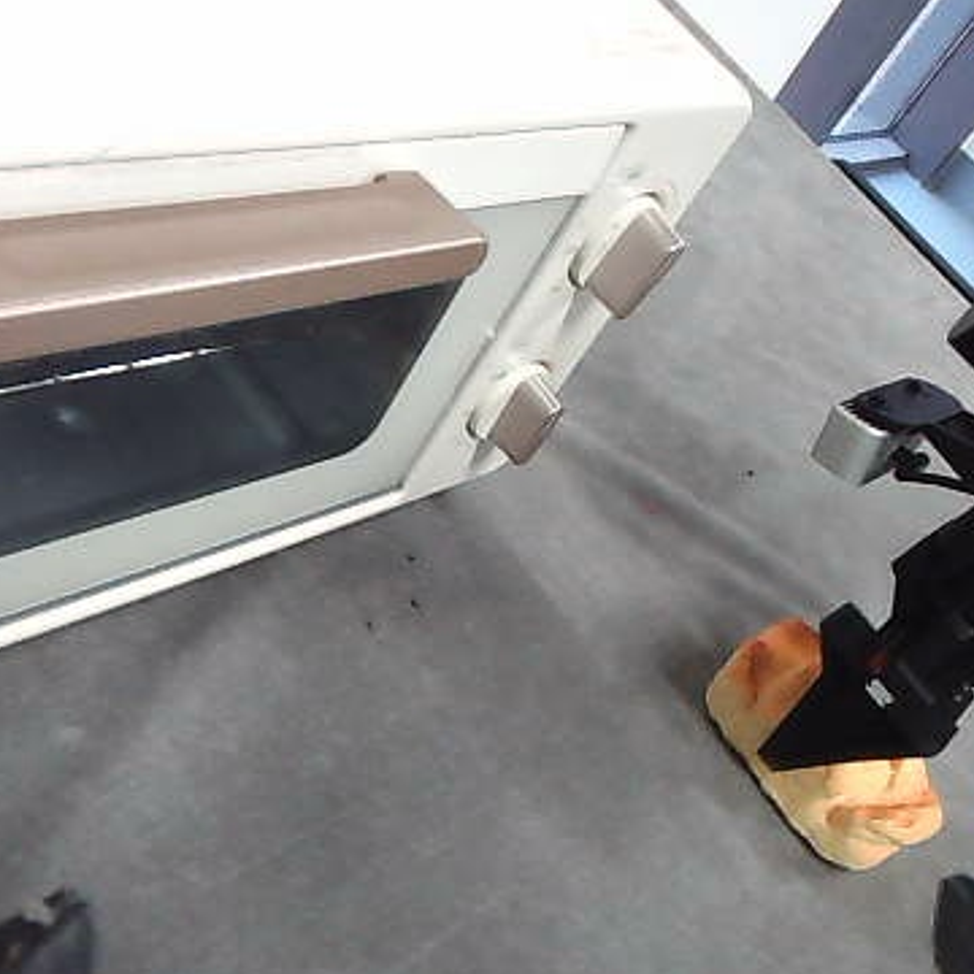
Shifting the gripper to the camera's left: is that moving closer to the beige bar handle?
=> Yes.
If the image were mistakenly rotated 180 degrees, which side of centre would the beige bar handle land on, left or right?
=> Right.
